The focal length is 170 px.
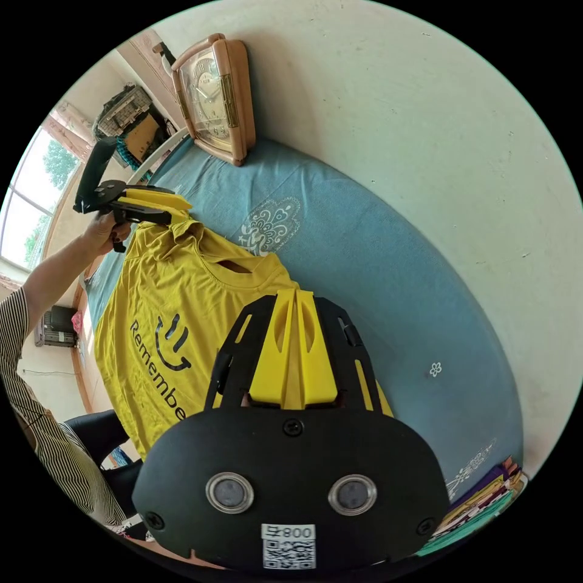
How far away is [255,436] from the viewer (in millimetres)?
41

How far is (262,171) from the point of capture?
1.145ft

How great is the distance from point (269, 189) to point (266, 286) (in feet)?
0.747

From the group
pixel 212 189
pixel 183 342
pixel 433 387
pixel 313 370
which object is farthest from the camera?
pixel 212 189

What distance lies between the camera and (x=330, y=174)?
0.311 m

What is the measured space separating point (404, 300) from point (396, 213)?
169mm

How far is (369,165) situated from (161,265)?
51.7cm

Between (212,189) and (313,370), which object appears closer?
(313,370)

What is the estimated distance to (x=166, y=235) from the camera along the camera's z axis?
32.6 centimetres

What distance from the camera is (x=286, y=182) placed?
0.328 m

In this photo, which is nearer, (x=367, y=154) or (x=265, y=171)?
(x=367, y=154)

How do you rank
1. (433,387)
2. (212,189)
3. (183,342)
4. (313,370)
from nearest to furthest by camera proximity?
1. (313,370)
2. (433,387)
3. (183,342)
4. (212,189)

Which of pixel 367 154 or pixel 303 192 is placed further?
pixel 303 192

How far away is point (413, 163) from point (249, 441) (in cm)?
34.0

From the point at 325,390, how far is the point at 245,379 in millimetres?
33

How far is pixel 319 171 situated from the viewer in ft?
1.040

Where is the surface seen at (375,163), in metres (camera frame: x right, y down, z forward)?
(0.149, -0.238, 0.230)

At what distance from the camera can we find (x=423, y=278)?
239mm

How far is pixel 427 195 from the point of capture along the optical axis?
7.61 inches

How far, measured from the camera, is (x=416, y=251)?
9.78 inches

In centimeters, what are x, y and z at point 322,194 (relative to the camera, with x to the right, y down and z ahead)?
(5.8, -20.5, 30.5)

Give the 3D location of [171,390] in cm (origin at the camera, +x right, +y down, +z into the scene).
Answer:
(-28.1, 21.8, 29.5)

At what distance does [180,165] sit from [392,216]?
0.738m
